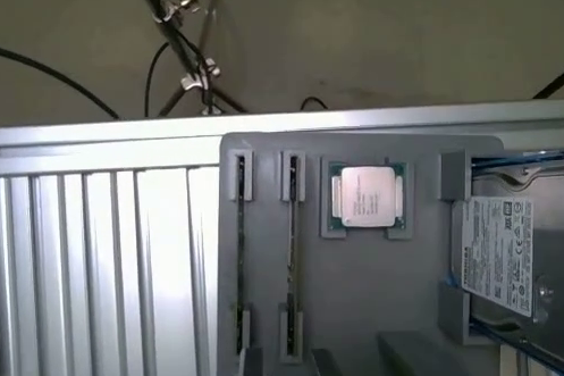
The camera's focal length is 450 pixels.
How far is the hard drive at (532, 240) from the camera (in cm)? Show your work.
True span ≈ 10.0 cm
Edge pixels: (532, 163), (532, 356)
Span in the image = 356 - 163 = 193 px
Distance from the camera = focal length · true span / span in the image = 450 · 10.0 / 193 = 23.3 cm
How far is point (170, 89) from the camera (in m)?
1.173
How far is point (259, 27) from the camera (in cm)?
118.2
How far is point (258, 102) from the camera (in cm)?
117.4
